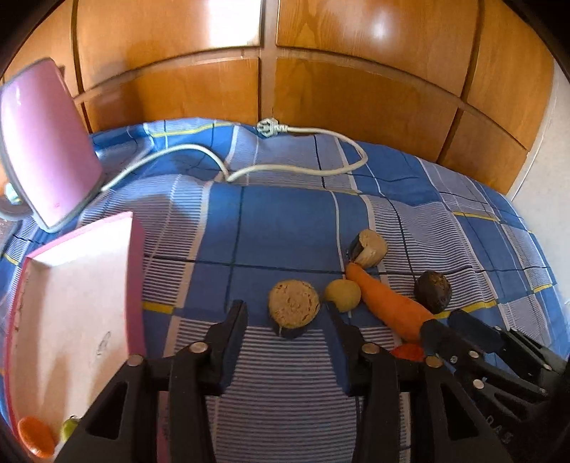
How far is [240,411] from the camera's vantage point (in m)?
0.11

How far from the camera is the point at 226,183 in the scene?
21.8cm

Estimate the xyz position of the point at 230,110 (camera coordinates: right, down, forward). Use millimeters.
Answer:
(-89, -236, 313)

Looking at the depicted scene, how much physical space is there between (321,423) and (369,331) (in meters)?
0.08

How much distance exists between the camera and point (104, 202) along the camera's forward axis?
0.658 feet

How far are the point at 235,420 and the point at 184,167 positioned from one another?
10.72 inches

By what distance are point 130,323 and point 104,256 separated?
10.0 centimetres

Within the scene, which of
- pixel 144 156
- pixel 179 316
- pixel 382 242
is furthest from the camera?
pixel 144 156

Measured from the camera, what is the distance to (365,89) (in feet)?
0.92

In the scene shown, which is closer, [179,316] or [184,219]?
[179,316]

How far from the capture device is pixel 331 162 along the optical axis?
287mm

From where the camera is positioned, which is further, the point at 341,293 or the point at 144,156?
the point at 144,156

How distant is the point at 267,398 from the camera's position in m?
0.12

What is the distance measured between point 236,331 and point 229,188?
0.513ft

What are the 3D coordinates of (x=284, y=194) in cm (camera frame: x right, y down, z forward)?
(0.2, -5.6, 22.4)

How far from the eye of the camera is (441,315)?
0.532 ft

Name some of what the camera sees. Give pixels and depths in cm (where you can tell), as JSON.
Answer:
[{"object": "white cord", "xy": [296, 167]}, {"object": "pink tray", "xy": [133, 278], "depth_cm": 13.8}, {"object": "pink kettle", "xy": [42, 142]}, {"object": "carrot", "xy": [386, 306], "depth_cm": 15.1}, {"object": "dark round fruit", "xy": [433, 291], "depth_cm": 15.6}, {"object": "small yellow fruit", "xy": [343, 294], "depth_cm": 15.4}]

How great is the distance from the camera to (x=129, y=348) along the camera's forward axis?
0.10 m
